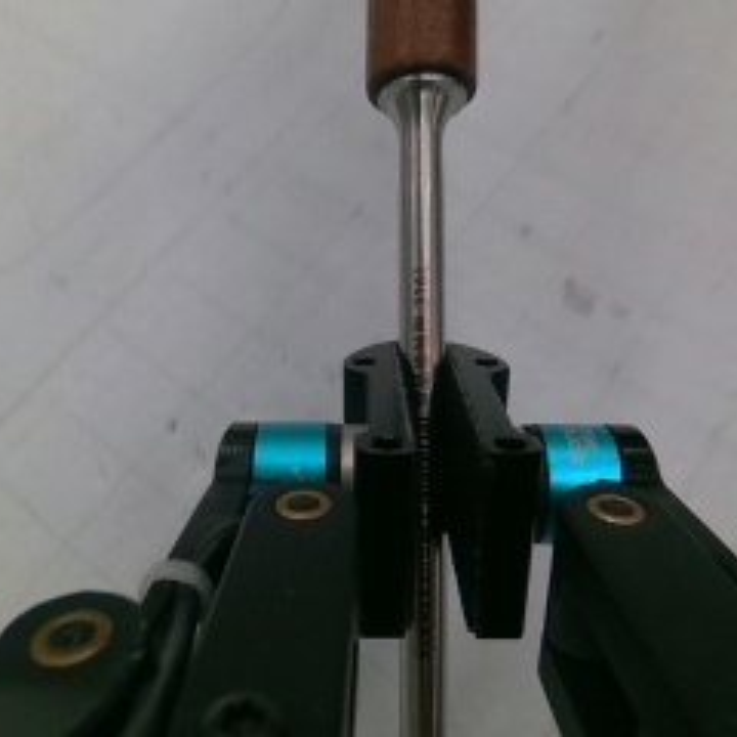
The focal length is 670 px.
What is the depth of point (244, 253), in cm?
15.8
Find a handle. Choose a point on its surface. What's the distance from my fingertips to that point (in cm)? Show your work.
Where the fingertips would meet: pixel (416, 406), depth: about 11.2 cm
Handle: pixel (419, 47), depth: about 9.2 cm
Forward = object depth - fingertip depth = 9.2 - 11.2 = -2.0 cm
Right of the fingertips: about -0.2 cm
Down from the fingertips: about -5.1 cm
Distance = sqrt(forward^2 + right^2 + down^2) = sqrt((-2.0)^2 + (-0.2)^2 + (-5.1)^2) = 5.5 cm
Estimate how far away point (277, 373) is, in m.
0.146
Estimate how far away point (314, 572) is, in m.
0.061
